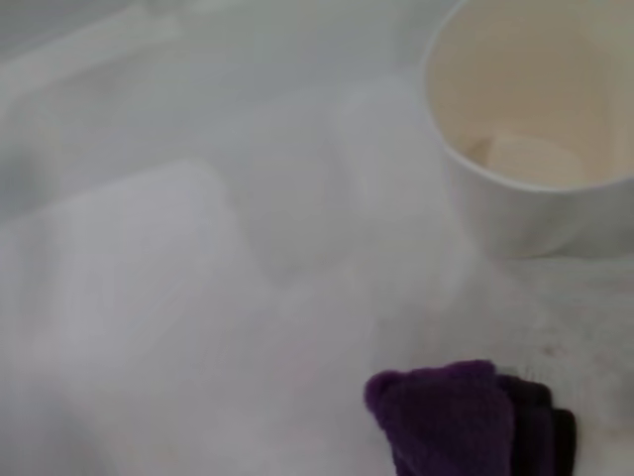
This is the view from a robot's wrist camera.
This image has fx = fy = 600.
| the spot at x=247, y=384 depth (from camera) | 233 millimeters |
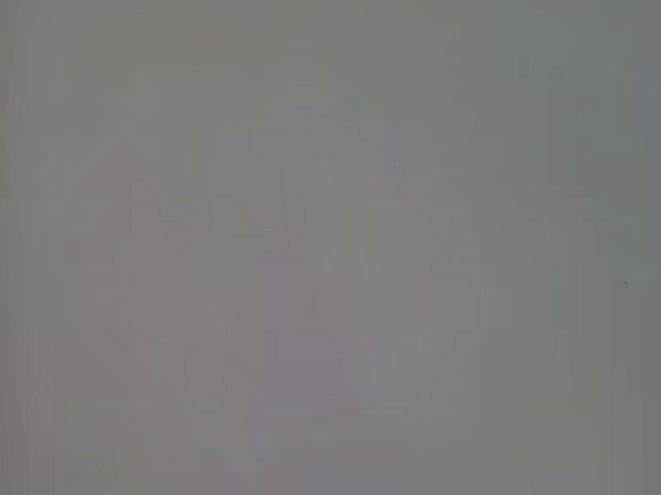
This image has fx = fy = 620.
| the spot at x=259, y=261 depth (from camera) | 224 millimeters |
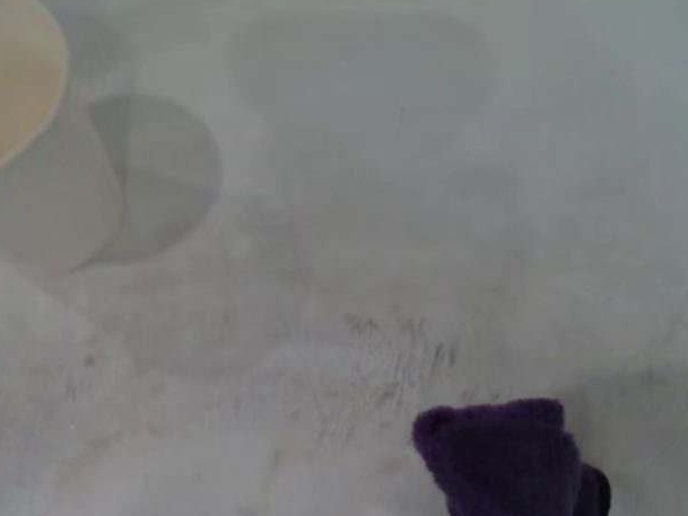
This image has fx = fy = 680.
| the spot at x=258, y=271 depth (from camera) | 256 millimeters |
